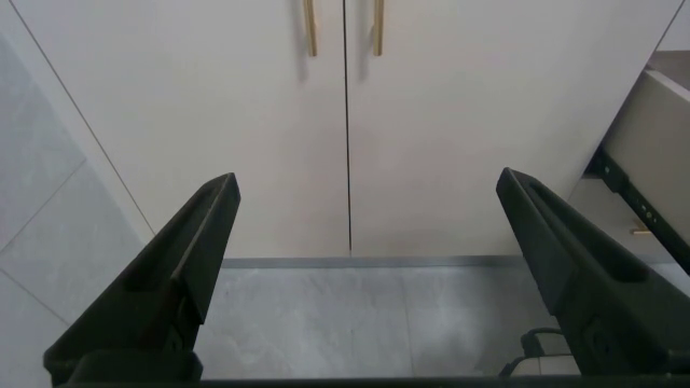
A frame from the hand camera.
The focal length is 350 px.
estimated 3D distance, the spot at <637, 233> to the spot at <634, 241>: 2.8 cm
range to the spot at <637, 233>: 64.6 cm
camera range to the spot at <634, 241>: 66.5 cm
